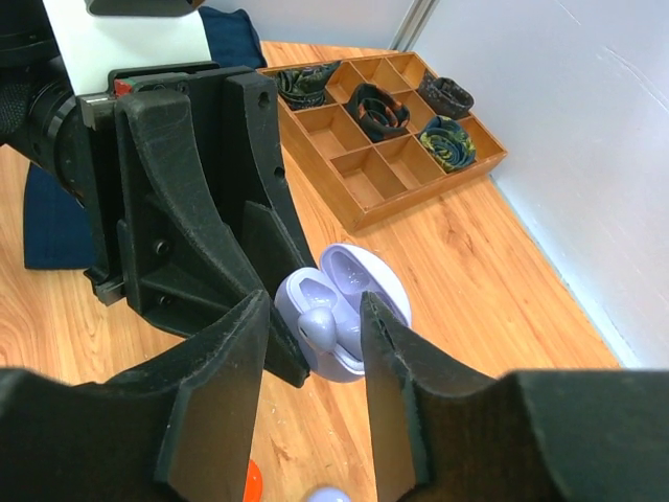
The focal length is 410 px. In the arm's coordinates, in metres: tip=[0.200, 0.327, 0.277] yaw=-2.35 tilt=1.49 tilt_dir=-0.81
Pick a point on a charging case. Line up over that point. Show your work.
Charging case: at (351, 271)
Where the gripper would land: (307, 309)
Offset right in the picture ≈ 0.014 m
Offset up in the picture ≈ 0.015 m
Picture right, in the arm's axes = (cos(yaw), sin(yaw)) = (cos(-2.35), sin(-2.35)) = (-0.703, -0.711)
Picture up, in the arm's axes = (-sin(yaw), cos(yaw)) = (0.711, -0.703)
Move = offset right × picture right + offset up × picture up = 0.014 × (-0.703, -0.711) + 0.015 × (0.711, -0.703) = (0.001, -0.020) m
New position = tip + move = (0.200, 0.327) + (0.001, -0.020) = (0.201, 0.307) m
Distance to move = √(0.001² + (-0.020)²) = 0.02002 m
Lined up before moving (within 0.02 m)? 0.02002 ≥ 0.02, so no
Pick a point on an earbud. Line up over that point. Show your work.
Earbud: at (317, 323)
Where the gripper would land: (307, 309)
Offset right in the picture ≈ 0.003 m
Offset up in the picture ≈ -0.006 m
Picture right, in the arm's axes = (cos(yaw), sin(yaw)) = (cos(-2.35), sin(-2.35)) = (-0.703, -0.711)
Picture up, in the arm's axes = (-sin(yaw), cos(yaw)) = (0.711, -0.703)
Move = offset right × picture right + offset up × picture up = 0.003 × (-0.703, -0.711) + (-0.006) × (0.711, -0.703) = (-0.006, 0.002) m
New position = tip + move = (0.200, 0.327) + (-0.006, 0.002) = (0.194, 0.329) m
Distance to move = √((-0.006)² + 0.002²) = 0.006 m
Lined up before moving (within 0.02 m)? 0.006 < 0.02, so yes
